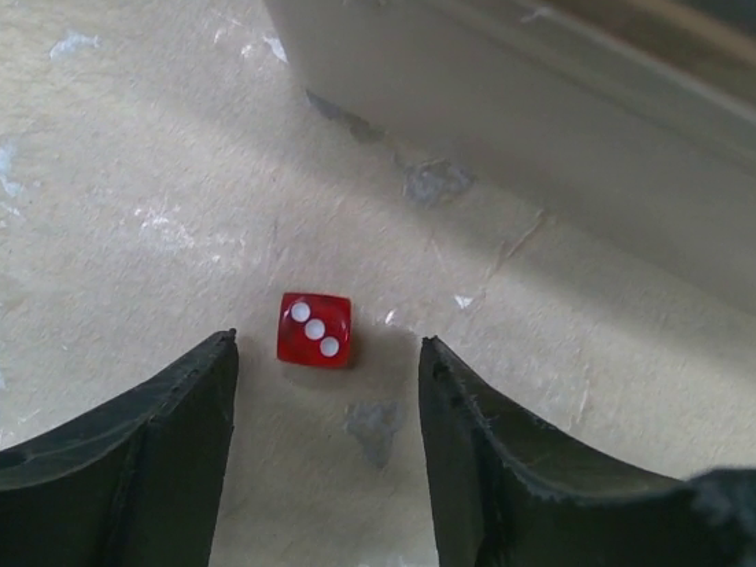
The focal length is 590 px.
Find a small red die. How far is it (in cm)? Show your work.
Location: (314, 313)
Edge pixels: (312, 366), (317, 293)
Size in the image = √((317 − 312)² + (366 − 293)²) = 73 px
True size ≈ 1.8 cm
Depth = focal length × true size ÷ size in the image = 590 × 1.8 ÷ 73 = 14.5 cm
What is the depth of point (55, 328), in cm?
15.5
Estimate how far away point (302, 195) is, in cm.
16.3
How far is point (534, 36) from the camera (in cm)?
6.9
